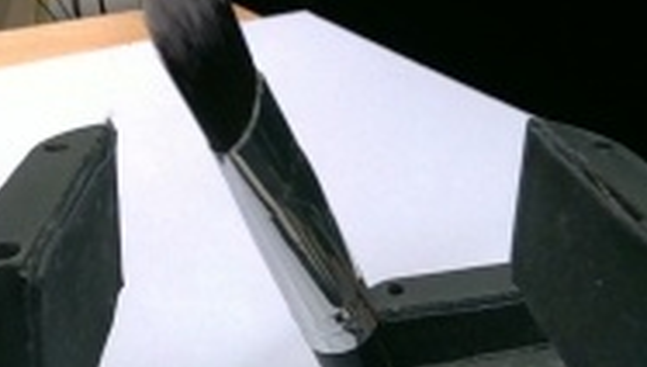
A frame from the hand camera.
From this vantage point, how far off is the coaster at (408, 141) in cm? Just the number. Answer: can't see any coaster
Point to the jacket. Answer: no jacket in this image
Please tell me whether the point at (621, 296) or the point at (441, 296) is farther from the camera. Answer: point at (441, 296)
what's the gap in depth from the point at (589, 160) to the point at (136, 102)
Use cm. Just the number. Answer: 35.6
